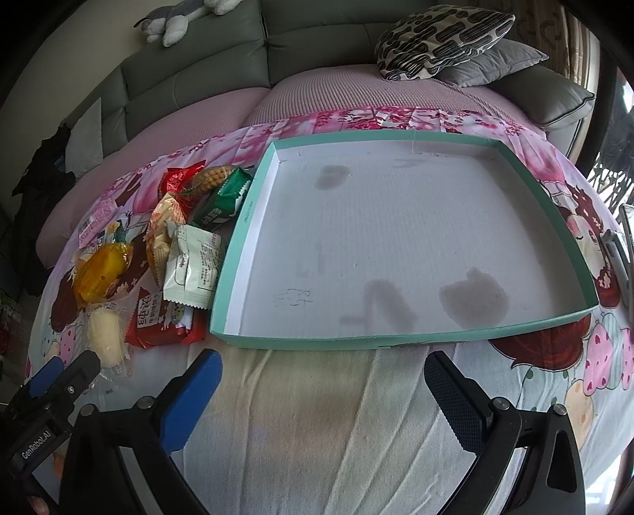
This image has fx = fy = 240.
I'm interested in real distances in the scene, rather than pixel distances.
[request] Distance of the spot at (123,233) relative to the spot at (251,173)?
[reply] 20.9cm
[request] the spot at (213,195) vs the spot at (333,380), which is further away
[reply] The spot at (213,195)
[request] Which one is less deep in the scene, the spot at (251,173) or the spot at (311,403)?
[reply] The spot at (311,403)
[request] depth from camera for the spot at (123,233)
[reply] 26.1cm
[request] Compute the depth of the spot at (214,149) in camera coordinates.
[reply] 33.2cm
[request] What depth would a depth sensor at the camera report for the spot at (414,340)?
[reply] 12.1cm
